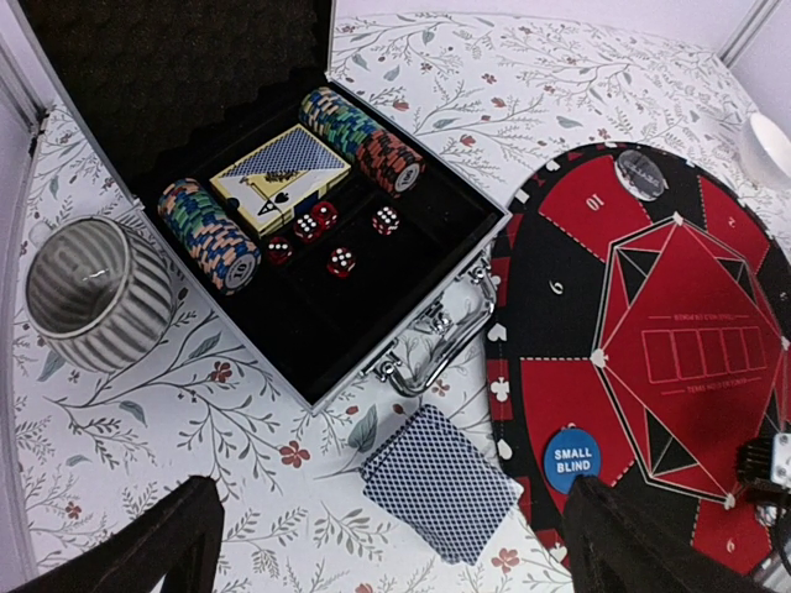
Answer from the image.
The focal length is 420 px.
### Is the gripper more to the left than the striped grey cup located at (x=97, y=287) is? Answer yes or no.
no

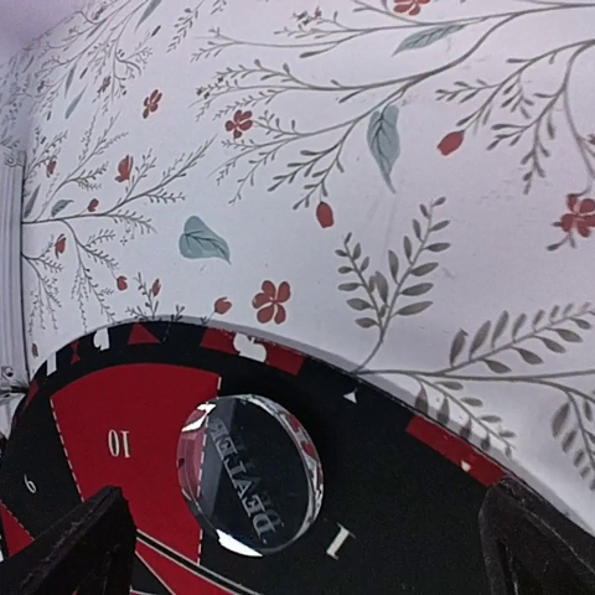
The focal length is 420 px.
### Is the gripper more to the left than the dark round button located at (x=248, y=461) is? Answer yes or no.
no

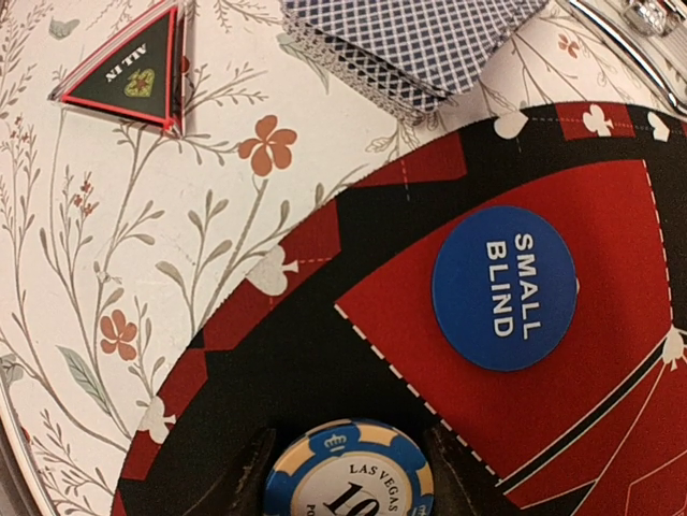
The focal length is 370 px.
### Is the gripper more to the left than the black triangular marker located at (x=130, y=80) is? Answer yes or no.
no

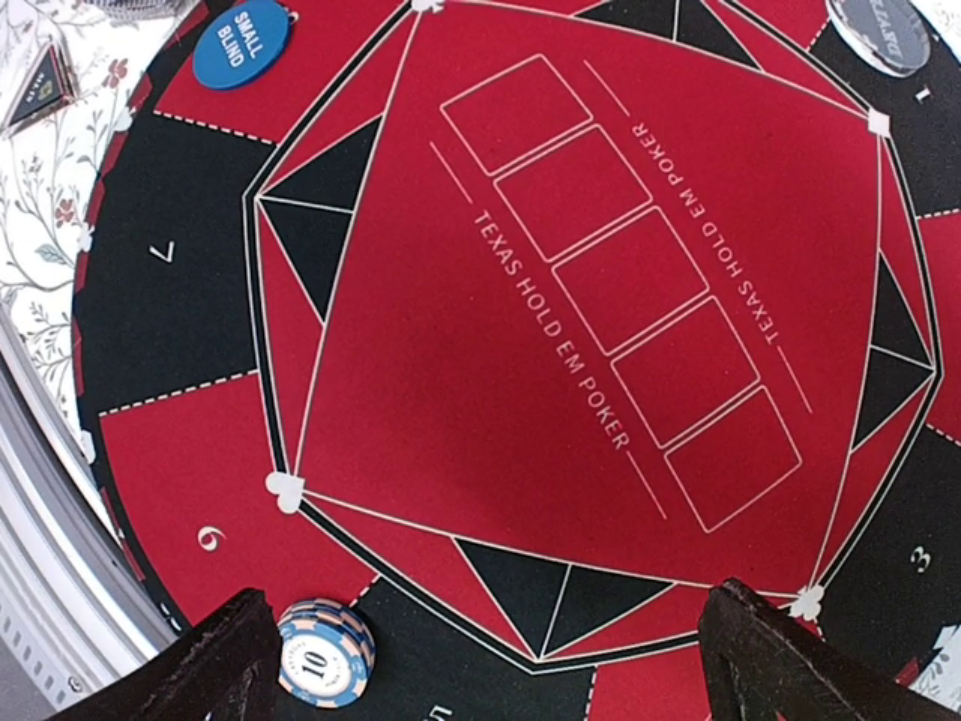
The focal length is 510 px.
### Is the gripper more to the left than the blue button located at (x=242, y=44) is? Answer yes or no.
no

